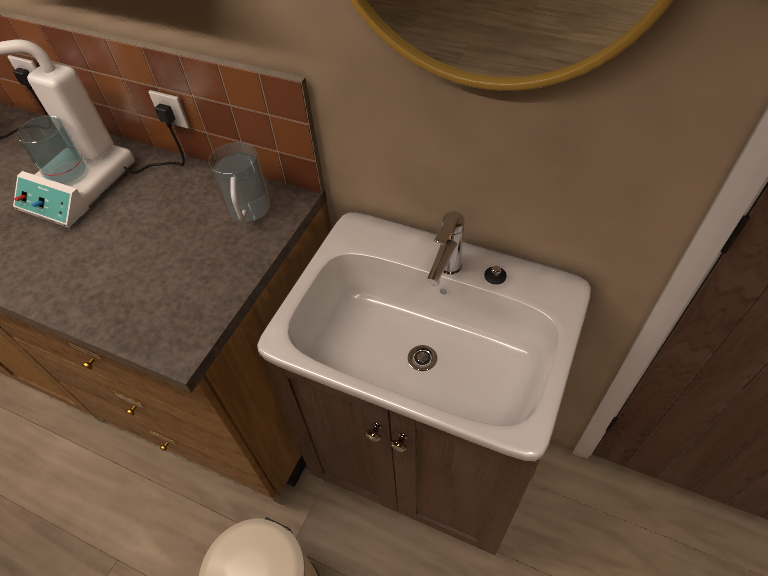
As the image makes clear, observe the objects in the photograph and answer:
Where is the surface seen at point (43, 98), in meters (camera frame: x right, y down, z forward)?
(-0.763, -0.425, 1.273)

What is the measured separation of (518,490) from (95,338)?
2.958ft

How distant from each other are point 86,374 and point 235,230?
57.8 cm

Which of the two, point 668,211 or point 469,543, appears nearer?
point 668,211

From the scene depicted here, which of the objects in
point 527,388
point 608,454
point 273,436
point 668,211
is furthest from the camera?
point 608,454

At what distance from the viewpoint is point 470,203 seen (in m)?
1.202

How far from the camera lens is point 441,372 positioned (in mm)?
1253

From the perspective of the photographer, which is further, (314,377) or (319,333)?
(319,333)

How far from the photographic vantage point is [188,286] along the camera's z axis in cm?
120.5

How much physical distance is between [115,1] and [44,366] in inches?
39.58

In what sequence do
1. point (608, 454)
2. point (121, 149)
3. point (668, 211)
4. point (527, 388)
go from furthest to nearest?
1. point (608, 454)
2. point (121, 149)
3. point (527, 388)
4. point (668, 211)

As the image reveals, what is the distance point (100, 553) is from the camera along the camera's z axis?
1.722 meters

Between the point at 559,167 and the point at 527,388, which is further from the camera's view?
the point at 527,388

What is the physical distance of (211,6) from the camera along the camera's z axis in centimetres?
109.3

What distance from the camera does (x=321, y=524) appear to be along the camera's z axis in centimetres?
174.3

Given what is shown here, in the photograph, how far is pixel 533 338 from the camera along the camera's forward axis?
48.48 inches

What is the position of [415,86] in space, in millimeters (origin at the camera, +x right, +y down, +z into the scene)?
(58, -368, 1038)

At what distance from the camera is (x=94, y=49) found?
1.302 m

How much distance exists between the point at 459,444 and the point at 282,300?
528 mm

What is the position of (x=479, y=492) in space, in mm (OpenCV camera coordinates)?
(214, 457, 1271)

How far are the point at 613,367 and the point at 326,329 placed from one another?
2.377ft

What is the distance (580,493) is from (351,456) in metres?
0.783

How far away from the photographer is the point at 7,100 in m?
1.626
